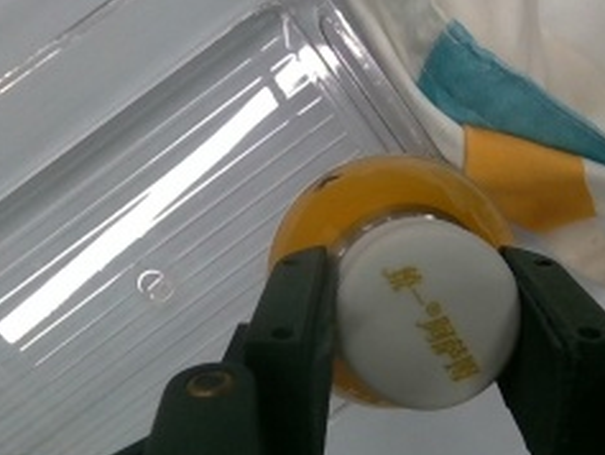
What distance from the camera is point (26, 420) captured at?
0.893ft

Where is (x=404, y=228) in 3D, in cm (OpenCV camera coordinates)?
(1.7, 0.0, 8.9)

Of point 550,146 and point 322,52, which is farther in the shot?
point 322,52

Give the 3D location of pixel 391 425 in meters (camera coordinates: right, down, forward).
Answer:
(0.045, 0.100, 0.271)

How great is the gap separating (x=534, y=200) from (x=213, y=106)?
14.9cm

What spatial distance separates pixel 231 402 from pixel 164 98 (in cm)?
21.9

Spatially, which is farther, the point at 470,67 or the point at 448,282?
the point at 470,67

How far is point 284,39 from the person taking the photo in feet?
0.860

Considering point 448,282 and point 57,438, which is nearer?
point 448,282

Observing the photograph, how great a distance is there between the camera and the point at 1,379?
0.271 m

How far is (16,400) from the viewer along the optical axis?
27.2cm

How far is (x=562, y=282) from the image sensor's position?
89 millimetres

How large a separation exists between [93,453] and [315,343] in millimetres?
240

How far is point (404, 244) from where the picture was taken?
0.088 metres

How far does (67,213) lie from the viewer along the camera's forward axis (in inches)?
10.51

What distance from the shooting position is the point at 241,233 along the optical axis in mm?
266
